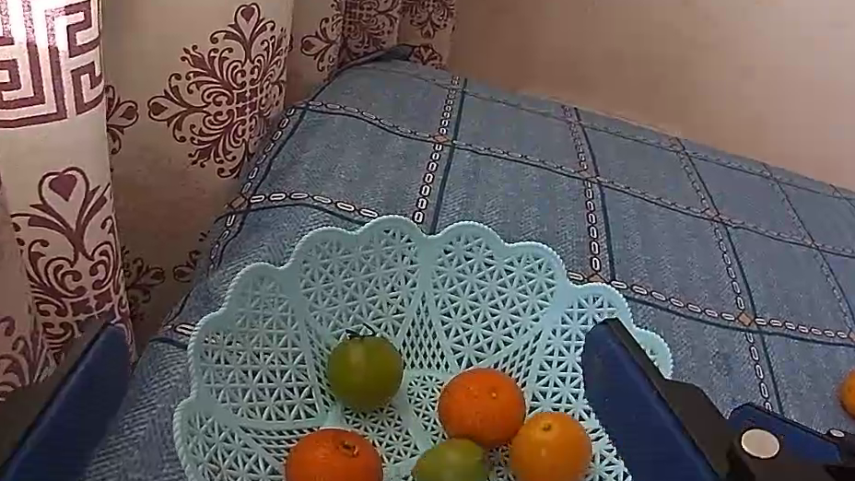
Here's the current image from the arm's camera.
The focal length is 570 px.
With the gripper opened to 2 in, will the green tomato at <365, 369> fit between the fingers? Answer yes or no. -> Yes.
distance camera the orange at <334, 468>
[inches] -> 7.6
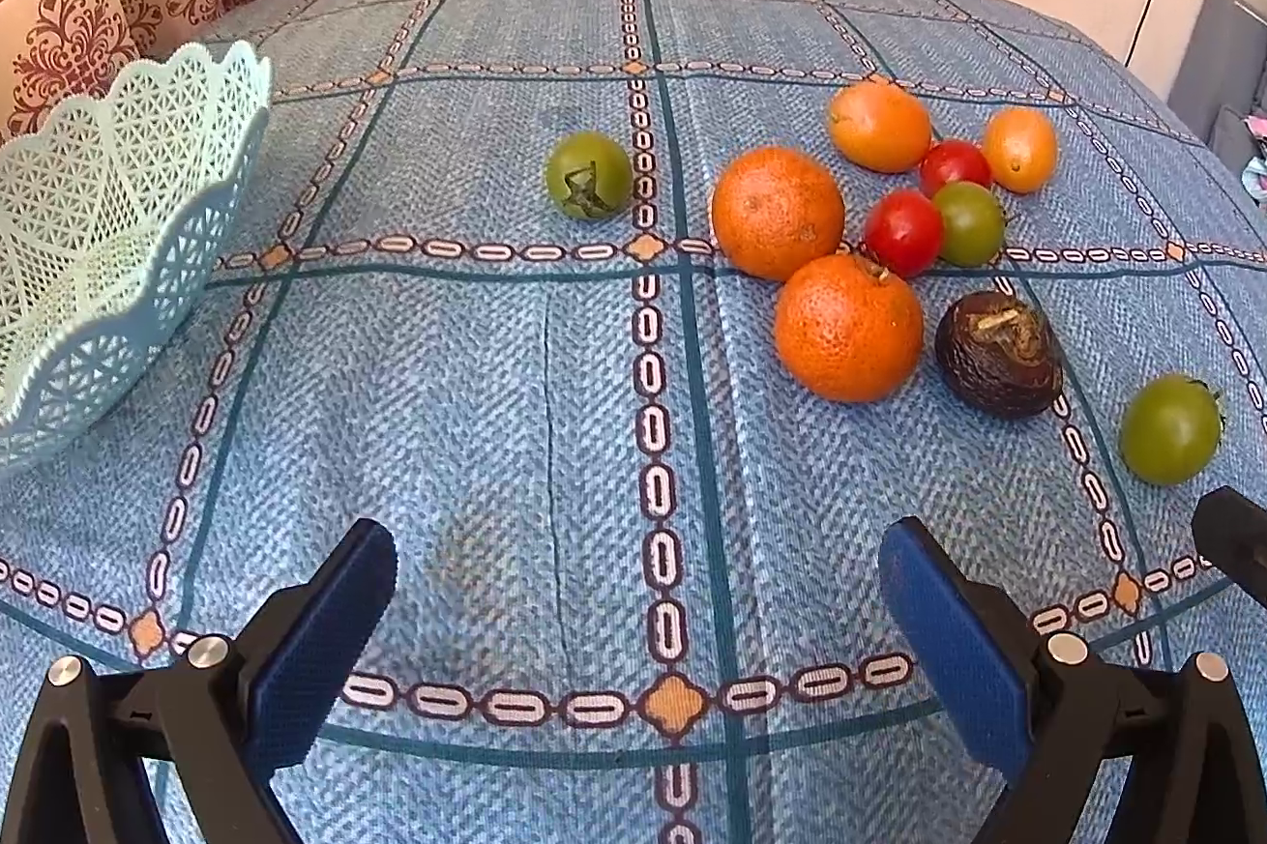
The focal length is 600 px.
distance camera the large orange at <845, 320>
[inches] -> 5.2
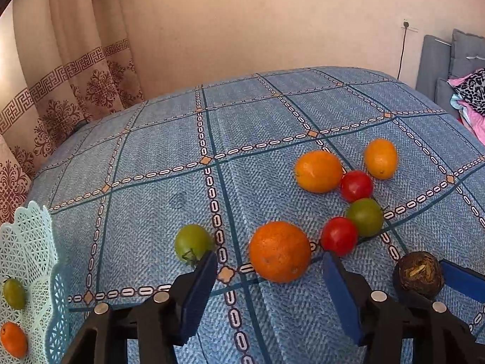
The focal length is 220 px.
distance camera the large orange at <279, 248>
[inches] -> 4.9
